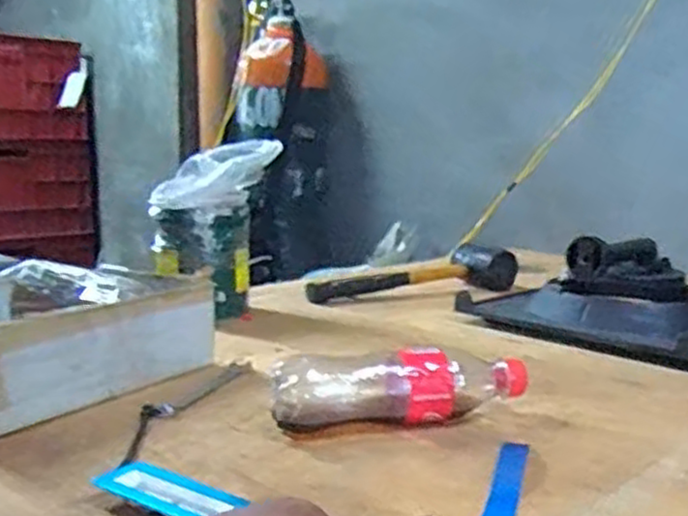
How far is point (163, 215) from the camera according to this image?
874mm

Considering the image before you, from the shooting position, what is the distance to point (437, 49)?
5.571ft

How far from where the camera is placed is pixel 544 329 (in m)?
0.832

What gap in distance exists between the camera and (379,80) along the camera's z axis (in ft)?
5.653

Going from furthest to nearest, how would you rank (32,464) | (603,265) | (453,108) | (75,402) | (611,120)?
(453,108) → (611,120) → (603,265) → (75,402) → (32,464)

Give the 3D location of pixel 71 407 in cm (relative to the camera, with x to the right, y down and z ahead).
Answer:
(-20.3, 11.3, 58.8)

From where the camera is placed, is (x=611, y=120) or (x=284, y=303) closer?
(x=284, y=303)

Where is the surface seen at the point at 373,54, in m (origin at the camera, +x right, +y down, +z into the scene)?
(0.071, -0.465, 1.748)

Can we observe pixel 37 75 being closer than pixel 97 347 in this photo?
No

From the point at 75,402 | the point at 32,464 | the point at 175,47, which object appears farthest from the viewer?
the point at 175,47

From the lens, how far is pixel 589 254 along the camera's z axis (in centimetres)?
79.9

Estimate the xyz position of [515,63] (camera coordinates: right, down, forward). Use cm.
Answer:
(37.4, -42.1, 162.3)

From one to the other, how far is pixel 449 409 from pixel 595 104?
1.026 m

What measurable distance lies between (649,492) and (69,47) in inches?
83.04

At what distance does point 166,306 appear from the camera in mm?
652

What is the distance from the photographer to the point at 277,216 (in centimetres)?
168.0

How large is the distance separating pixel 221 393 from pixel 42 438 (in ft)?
0.457

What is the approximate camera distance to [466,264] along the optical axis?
1087 mm

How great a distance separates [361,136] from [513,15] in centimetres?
42.4

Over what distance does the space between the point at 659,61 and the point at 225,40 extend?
1137mm

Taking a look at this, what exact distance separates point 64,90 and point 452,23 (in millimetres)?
1211

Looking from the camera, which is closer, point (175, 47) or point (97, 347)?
point (97, 347)

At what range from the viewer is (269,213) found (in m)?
1.679
